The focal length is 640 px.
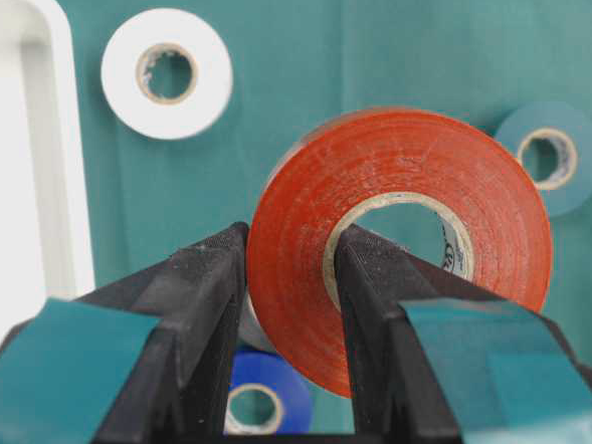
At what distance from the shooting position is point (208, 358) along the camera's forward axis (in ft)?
0.41

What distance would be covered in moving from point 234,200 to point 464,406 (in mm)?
341

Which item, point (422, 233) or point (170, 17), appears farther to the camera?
point (422, 233)

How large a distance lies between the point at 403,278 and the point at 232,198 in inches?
11.78

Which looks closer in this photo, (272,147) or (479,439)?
(479,439)

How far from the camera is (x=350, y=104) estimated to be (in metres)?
0.41

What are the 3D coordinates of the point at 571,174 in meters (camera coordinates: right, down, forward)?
(0.172, -0.030, 0.402)

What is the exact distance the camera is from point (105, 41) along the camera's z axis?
395mm

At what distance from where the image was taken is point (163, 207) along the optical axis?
0.41 meters

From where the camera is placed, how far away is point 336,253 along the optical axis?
156 mm

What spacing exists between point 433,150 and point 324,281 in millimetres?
40

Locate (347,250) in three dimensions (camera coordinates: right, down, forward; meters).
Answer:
(0.011, 0.006, 0.143)

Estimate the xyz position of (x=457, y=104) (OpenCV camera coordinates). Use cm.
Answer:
(10.4, -7.5, 41.1)

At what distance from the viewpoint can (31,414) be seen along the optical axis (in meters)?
0.07

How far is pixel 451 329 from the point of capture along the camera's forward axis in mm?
93

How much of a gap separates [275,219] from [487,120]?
301 mm

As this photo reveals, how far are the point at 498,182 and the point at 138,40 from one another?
29.1 cm

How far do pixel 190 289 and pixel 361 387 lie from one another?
37 mm

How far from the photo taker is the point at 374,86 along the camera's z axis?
1.336ft

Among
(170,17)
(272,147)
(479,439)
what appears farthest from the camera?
(272,147)

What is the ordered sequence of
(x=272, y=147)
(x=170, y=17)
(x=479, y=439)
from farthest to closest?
(x=272, y=147), (x=170, y=17), (x=479, y=439)

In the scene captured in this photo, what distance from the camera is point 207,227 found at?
40.9cm

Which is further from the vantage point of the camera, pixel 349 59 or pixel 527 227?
pixel 349 59
